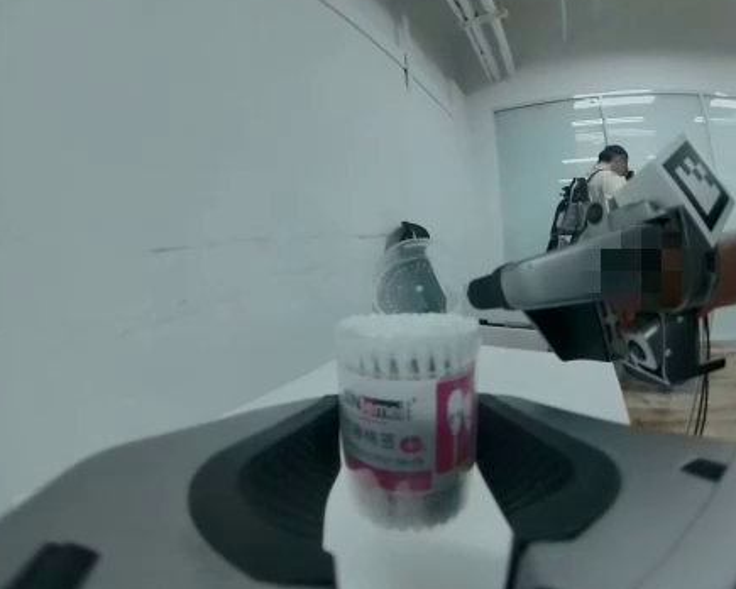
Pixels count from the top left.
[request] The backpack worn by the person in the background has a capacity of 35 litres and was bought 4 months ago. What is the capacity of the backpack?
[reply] 35 litres
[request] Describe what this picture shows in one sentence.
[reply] A gripper holds a clear container of cotton swabs with a pink and white label above a white surface, with another gripper-like device holding a clear lid-like piece nearby and a person wearing a backpack in the background.
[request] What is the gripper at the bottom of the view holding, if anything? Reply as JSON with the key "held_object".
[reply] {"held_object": "container of cotton swabs"}
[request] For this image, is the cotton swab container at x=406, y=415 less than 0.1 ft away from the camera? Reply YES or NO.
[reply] NO
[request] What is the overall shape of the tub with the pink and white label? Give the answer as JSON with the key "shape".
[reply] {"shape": "cylindrical"}
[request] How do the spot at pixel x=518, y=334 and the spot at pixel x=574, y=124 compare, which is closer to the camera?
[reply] the spot at pixel x=518, y=334
